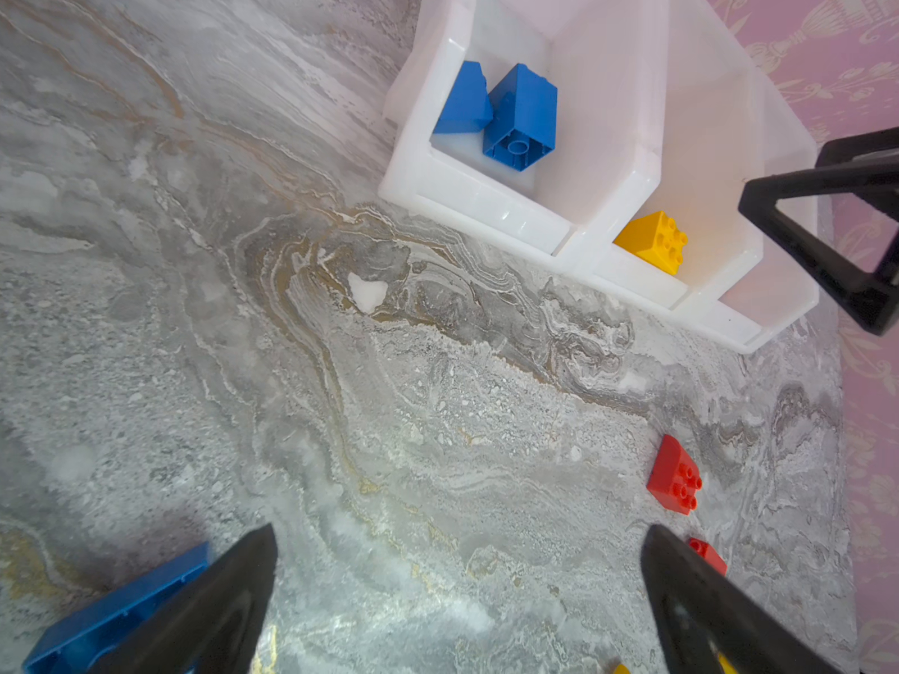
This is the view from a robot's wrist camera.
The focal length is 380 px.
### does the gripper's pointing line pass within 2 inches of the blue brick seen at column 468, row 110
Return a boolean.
False

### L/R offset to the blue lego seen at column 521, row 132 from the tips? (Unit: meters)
It comes to 0.038 meters right.

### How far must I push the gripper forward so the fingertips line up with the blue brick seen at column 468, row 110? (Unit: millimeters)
Roughly 183 millimeters ahead of the tips.

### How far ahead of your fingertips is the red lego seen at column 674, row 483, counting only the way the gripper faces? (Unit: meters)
About 0.151 meters, forward only.

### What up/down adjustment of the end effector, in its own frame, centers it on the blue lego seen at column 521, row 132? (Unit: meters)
Move the gripper 0.085 meters up.

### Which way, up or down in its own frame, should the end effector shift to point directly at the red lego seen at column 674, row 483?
You'd move down.

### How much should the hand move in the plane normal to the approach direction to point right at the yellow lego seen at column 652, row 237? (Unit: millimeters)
Shift 139 millimeters right and 23 millimeters up.

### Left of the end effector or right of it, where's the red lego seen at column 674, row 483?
Right for the red lego seen at column 674, row 483.

